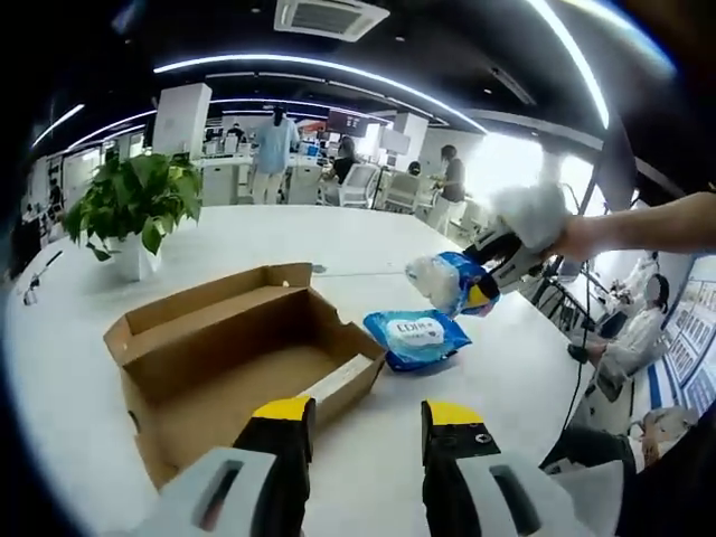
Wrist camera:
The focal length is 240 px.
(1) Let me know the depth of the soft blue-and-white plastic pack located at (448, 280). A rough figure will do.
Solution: I'd estimate 27cm.
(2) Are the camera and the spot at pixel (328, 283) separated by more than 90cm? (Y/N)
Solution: N
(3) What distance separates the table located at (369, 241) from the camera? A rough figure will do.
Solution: The table located at (369, 241) sits about 79cm away.
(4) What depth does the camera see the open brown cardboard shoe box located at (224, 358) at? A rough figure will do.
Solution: The open brown cardboard shoe box located at (224, 358) sits about 27cm away.
